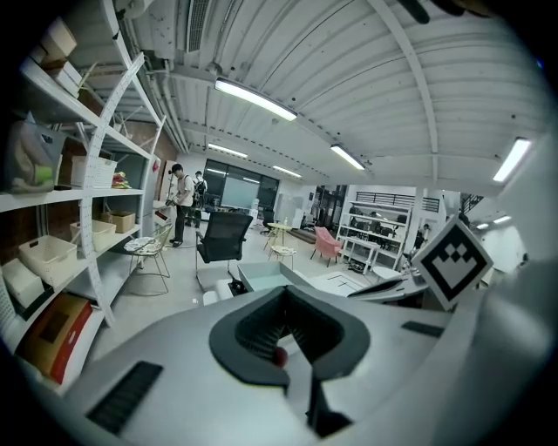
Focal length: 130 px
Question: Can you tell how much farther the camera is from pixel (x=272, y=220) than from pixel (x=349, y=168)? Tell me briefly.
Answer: Pixel (x=272, y=220) sits 1.36 metres further back.

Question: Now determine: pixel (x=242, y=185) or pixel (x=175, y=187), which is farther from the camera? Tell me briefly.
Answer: Pixel (x=242, y=185), by depth.

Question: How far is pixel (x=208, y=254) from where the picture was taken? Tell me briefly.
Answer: 1.29 metres or so.

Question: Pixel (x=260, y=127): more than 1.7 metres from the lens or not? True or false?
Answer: True.

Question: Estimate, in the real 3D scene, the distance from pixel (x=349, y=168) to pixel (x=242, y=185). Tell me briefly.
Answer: Just about 3.74 metres.

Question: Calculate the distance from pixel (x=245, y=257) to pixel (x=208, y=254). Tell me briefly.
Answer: My estimate is 1.32 metres.

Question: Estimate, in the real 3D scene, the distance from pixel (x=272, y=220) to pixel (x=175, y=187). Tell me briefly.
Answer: Looks like 3.54 metres.

